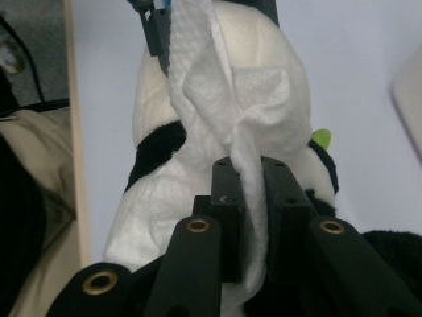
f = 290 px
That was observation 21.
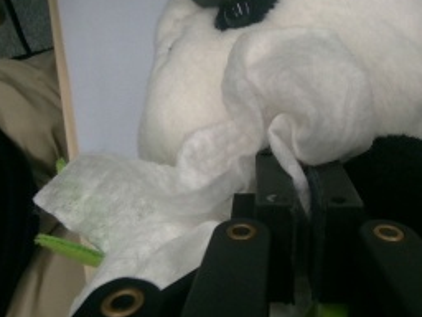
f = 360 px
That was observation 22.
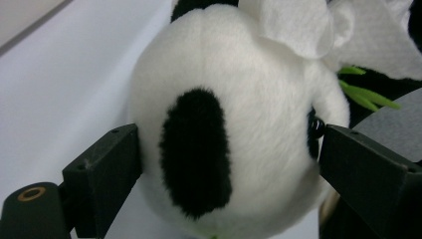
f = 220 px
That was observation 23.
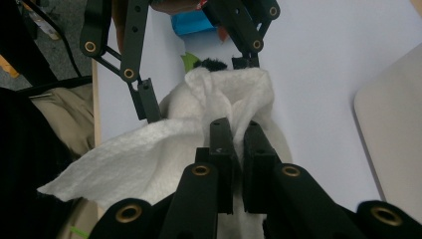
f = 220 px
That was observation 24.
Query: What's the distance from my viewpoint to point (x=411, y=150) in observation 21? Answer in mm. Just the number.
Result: 275
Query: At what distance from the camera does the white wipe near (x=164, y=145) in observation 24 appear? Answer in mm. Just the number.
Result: 126
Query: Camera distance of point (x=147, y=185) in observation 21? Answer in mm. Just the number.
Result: 127
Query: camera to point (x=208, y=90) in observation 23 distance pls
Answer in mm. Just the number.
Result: 82
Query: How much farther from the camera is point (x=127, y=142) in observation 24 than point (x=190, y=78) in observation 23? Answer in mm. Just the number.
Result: 39
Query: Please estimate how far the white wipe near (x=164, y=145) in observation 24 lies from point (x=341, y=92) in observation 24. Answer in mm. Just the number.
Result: 272
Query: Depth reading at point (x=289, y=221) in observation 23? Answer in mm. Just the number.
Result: 118
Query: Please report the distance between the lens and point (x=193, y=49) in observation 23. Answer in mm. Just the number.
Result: 103
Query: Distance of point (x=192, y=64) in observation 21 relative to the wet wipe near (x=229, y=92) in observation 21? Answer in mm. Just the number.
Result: 23
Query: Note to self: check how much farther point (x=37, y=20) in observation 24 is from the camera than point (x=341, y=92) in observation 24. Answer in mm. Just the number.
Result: 676
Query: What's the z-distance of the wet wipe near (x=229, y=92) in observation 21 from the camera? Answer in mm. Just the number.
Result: 115
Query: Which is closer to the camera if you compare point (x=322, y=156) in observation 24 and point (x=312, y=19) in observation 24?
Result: point (x=322, y=156) in observation 24
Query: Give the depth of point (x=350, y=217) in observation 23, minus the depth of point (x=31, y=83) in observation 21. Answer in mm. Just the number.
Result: -864
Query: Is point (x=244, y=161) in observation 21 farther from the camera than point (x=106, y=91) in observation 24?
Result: No
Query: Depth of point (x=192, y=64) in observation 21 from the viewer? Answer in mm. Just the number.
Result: 124
